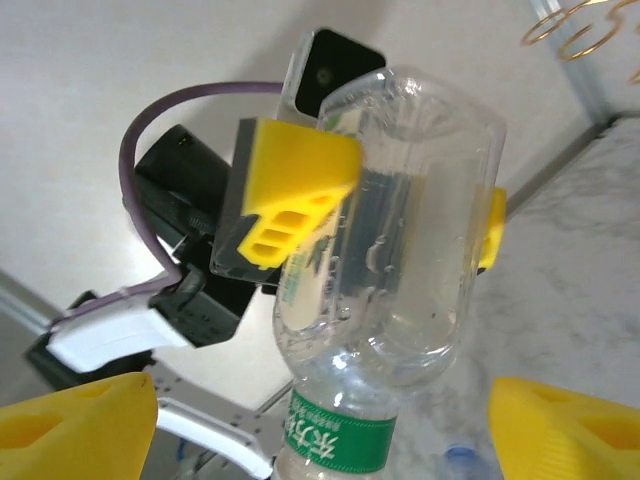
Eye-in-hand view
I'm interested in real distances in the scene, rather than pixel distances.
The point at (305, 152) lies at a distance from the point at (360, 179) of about 1.8 cm.
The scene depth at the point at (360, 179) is 12.0 cm.
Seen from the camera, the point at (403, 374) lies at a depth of 12.4 cm.
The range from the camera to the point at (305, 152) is 11.7 cm.
